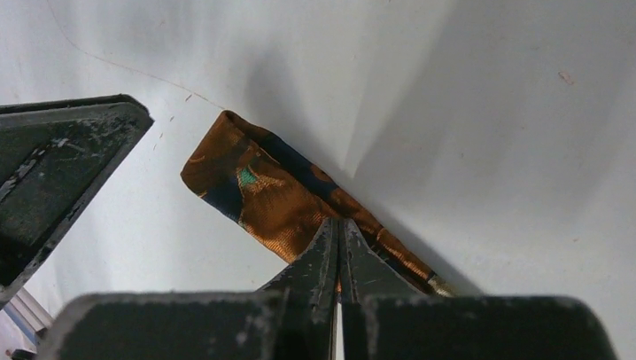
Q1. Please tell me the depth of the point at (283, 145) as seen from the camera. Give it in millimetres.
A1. ~161 mm

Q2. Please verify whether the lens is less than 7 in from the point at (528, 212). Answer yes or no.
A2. Yes

